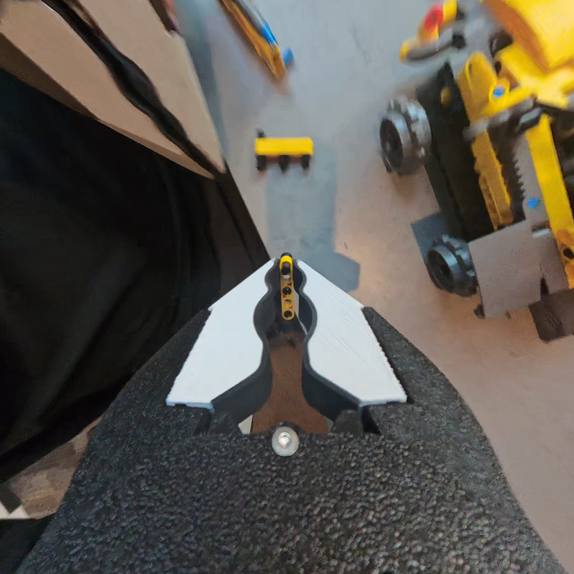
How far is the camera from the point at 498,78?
0.112 m

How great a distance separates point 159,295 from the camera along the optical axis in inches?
10.00

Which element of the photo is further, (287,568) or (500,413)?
(500,413)

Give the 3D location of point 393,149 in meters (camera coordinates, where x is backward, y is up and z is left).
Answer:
(-0.140, 0.080, -0.062)

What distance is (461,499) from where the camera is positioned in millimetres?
44

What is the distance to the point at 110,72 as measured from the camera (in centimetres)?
11.8

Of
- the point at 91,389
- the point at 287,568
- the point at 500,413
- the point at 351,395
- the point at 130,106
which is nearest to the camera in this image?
the point at 287,568

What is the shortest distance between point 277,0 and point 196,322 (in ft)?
0.672

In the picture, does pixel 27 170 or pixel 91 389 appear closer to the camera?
pixel 27 170

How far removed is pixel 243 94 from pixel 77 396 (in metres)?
0.325

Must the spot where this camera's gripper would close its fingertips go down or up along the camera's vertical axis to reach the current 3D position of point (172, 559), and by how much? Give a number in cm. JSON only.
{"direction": "down", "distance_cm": 5.6}

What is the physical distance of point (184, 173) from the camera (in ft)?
0.836

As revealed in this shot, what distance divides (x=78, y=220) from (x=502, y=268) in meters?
0.273

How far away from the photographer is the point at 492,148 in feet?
0.364

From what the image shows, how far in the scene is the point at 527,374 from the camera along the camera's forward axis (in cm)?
17.3

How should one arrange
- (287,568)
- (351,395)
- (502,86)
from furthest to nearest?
1. (502,86)
2. (351,395)
3. (287,568)

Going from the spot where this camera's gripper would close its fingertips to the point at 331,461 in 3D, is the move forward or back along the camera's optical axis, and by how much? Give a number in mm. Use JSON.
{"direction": "back", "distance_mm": 104}

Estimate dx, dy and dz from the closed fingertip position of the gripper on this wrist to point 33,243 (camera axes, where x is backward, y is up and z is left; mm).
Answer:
(-17, 17, 179)

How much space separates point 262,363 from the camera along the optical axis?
73mm

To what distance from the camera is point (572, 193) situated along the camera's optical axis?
0.108 meters

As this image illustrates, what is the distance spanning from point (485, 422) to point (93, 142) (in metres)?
0.384

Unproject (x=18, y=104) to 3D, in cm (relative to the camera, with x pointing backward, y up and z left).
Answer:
(-17.3, 13.2, 19.3)

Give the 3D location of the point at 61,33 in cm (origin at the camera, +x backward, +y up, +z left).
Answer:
(-10.7, 11.2, 10.0)

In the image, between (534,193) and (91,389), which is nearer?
(534,193)

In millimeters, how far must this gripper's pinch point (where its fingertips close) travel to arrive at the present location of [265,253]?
133

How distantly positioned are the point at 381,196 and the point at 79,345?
27.2 cm

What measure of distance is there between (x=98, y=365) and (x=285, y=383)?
776mm
